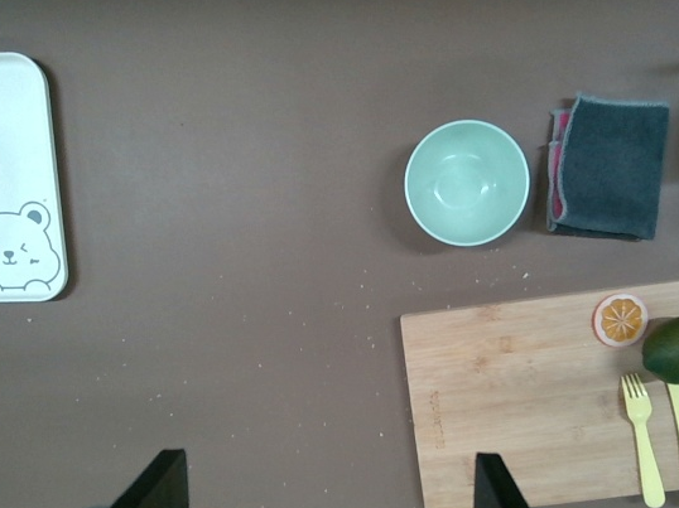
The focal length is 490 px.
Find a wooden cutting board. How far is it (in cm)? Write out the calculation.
Position in the image: (514, 380)
Edges: (553, 297), (577, 501)
Size in pixels = √((577 − 553)² + (501 − 297)²) = 205 px
Actual size ≈ 23.8 cm
Depth = focal length × actual size / size in pixels = 490 × 23.8 / 205 = 56.9 cm
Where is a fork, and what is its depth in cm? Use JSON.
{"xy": [637, 404], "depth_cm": 52.1}
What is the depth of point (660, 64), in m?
0.501
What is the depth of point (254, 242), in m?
0.542
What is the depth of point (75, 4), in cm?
51.9
